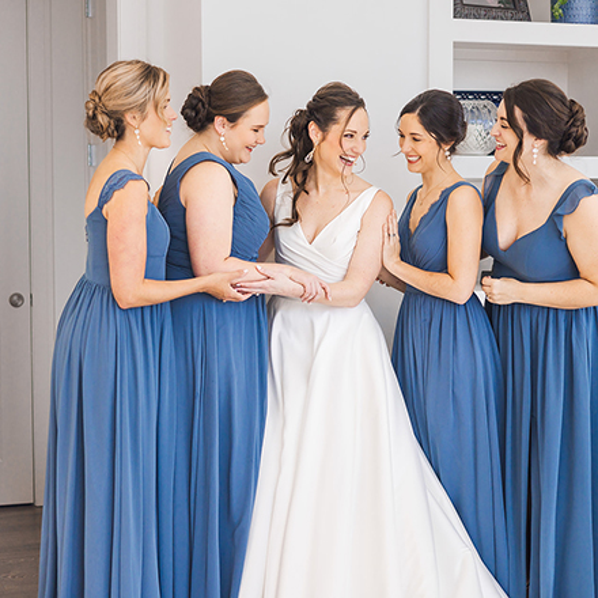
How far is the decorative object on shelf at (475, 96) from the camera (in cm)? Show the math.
Edges: (452, 92), (502, 95)
Real size ≈ 22.1 cm
Size in the image = √((502 − 452)² + (95 − 92)²) = 50 px
Focal length ≈ 730 px
Depth = focal length × real size / size in the image = 730 × 22.1 / 50 = 322.7 cm
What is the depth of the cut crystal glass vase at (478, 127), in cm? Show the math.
Edges: (476, 99), (476, 155)
Real size ≈ 23.1 cm
Size in the image = 155 − 99 = 56 px
Depth = focal length × real size / size in the image = 730 × 23.1 / 56 = 301.1 cm
